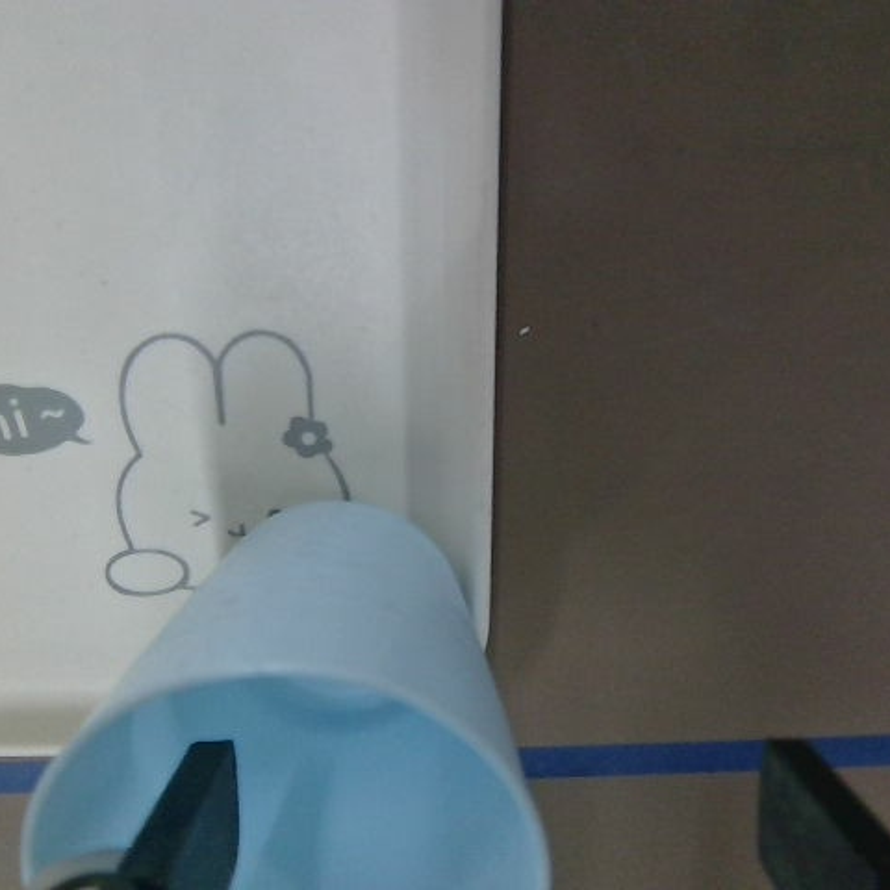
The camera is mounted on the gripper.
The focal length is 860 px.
does the blue cup @ (325, 651) fall within 100mm of gripper tips
(yes/no)
Answer: Yes.
